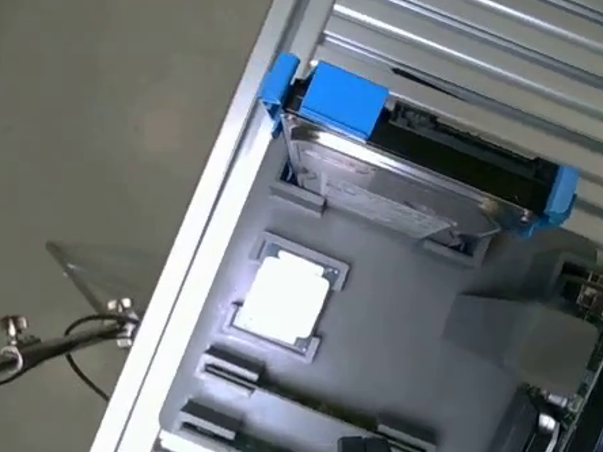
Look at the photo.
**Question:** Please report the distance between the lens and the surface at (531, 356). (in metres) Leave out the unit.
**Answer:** 0.186

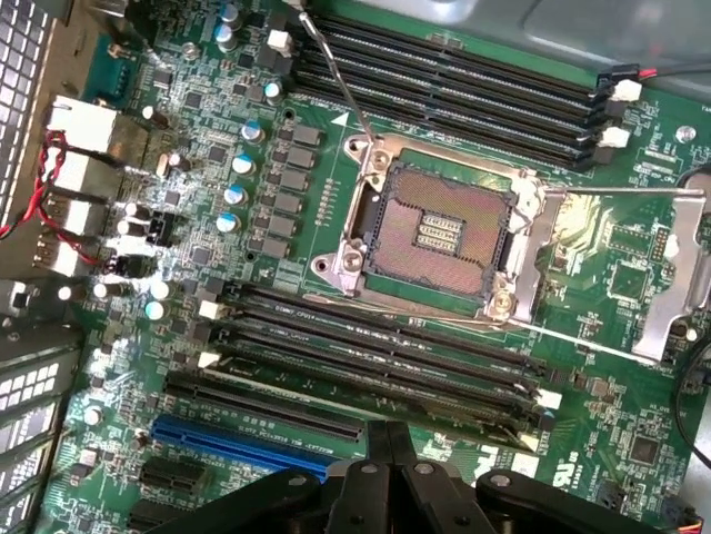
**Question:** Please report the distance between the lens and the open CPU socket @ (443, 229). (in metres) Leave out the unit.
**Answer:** 0.201

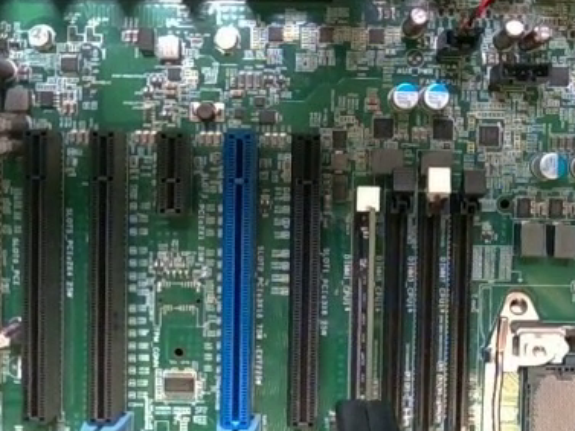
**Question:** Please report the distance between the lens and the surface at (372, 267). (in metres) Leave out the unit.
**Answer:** 0.181

